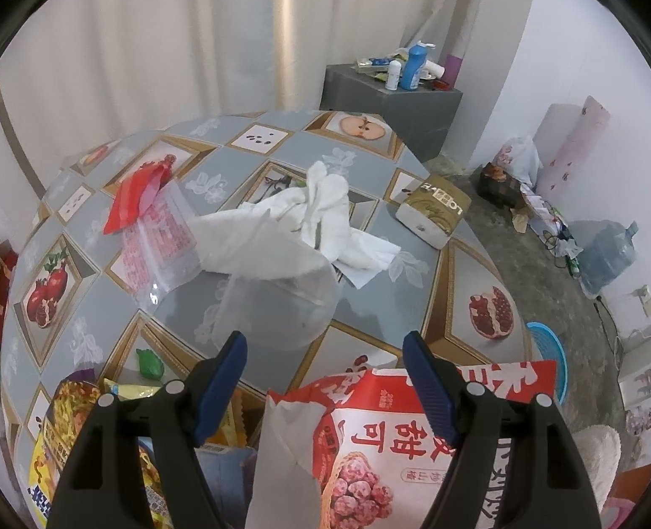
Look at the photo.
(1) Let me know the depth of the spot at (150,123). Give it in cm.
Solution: 75.3 cm
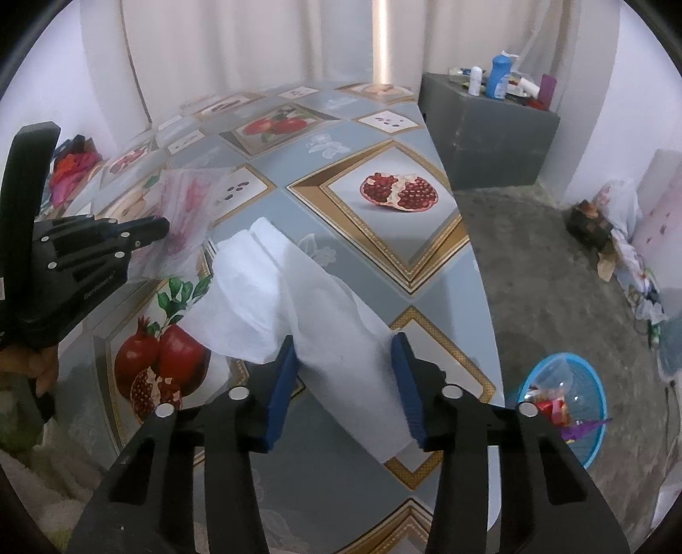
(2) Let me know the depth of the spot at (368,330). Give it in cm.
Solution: 12.4 cm
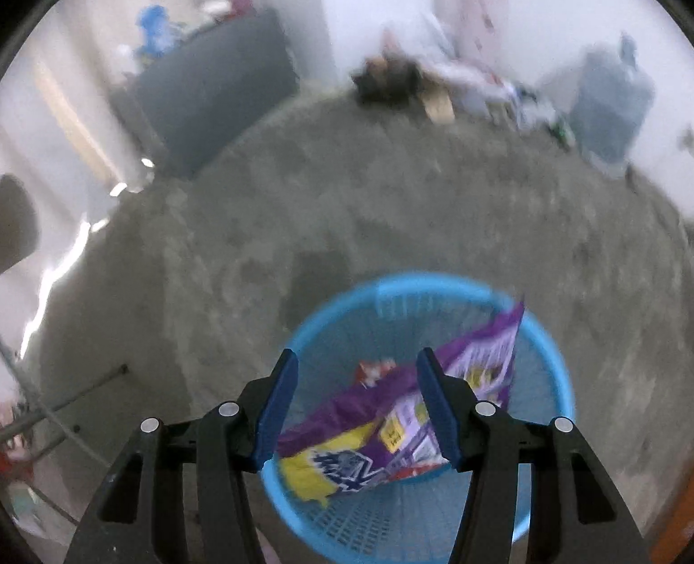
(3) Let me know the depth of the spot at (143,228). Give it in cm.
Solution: 66.8 cm
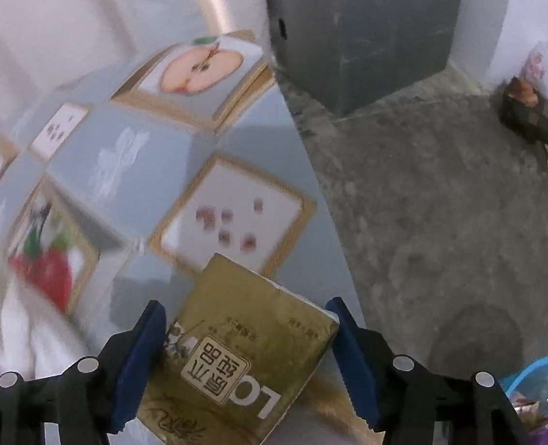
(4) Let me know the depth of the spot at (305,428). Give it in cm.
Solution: 10.0 cm
